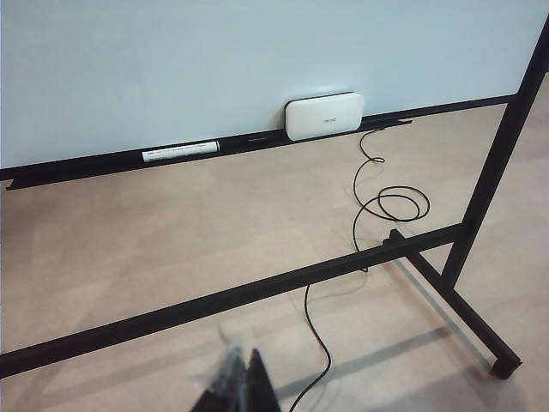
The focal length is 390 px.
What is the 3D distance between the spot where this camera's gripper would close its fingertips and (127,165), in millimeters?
496

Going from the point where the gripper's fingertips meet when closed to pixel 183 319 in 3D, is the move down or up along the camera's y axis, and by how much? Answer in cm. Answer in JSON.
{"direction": "down", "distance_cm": 18.7}

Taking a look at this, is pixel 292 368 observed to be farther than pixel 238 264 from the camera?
No

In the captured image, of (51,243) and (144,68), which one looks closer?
(144,68)

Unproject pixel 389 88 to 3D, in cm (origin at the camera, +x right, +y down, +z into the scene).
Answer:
(17.8, -19.7, 65.0)

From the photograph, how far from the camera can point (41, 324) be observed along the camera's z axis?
1.138 metres

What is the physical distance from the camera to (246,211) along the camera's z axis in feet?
5.141

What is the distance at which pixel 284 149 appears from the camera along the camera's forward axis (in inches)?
77.67

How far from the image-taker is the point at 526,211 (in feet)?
5.189

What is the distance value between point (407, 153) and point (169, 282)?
51.70 inches

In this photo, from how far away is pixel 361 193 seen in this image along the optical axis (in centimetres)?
167.4

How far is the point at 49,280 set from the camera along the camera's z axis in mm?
1273

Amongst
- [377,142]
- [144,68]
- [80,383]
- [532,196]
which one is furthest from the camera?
[377,142]

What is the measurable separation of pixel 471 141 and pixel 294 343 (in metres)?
1.551

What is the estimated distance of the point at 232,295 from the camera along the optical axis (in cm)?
80.1

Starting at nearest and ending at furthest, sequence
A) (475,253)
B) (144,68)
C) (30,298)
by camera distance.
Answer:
(144,68), (30,298), (475,253)

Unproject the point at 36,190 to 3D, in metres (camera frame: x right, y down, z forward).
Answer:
(-1.048, -0.072, 1.671)

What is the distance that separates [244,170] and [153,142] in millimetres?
1259

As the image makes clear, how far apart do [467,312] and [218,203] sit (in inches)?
38.82

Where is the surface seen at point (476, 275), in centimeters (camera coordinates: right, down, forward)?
(64.6, 22.9, 129.9)

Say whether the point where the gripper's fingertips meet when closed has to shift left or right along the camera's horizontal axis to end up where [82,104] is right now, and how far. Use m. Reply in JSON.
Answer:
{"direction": "left", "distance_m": 0.242}

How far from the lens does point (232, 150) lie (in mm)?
584

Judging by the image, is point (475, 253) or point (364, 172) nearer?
point (475, 253)

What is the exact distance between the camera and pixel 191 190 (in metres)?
1.680

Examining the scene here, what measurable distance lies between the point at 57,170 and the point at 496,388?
3.577 feet

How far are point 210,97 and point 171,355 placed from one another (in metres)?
0.785

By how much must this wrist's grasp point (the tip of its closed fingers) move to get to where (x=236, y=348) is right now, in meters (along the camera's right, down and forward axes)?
(-0.117, 0.352, 0.985)
